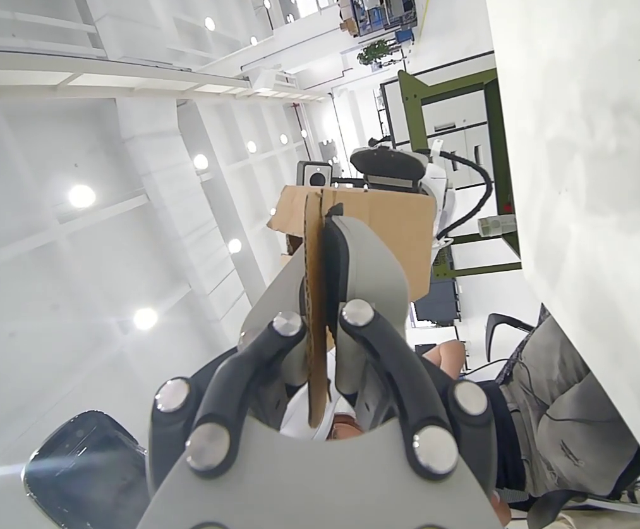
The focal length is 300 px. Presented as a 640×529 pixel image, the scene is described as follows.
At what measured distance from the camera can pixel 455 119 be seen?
1.254 m

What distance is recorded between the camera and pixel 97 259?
3.706 m

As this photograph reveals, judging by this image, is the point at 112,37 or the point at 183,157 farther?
the point at 183,157

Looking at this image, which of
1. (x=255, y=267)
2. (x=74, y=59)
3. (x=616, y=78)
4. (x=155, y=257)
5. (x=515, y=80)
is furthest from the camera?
(x=255, y=267)

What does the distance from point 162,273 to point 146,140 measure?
6.017 ft

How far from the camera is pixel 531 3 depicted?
1.012 feet

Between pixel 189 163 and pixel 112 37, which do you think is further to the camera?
pixel 189 163

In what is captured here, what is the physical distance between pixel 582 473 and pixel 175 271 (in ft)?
15.835

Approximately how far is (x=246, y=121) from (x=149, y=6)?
224.6 centimetres

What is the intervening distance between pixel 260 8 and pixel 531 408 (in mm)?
7840

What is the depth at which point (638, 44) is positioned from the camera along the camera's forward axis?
0.181 meters

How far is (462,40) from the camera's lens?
2565mm

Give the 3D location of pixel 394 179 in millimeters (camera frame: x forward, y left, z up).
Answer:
(243, -59, 70)

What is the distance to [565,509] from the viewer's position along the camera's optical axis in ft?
2.365

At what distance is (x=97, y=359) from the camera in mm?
3654

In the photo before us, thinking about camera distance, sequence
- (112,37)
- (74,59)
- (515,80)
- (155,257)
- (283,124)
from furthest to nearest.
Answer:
(283,124)
(155,257)
(112,37)
(74,59)
(515,80)

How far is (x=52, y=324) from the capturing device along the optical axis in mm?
3323

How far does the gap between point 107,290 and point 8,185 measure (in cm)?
151.2

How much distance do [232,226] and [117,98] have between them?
236.4 cm

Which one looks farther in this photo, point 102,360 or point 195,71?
point 195,71

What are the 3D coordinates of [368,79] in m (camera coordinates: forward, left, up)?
(5.967, -0.963, 3.898)

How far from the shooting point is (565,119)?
315mm

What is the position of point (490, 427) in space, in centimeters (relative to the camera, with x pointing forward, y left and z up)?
(6.5, -3.7, -3.5)
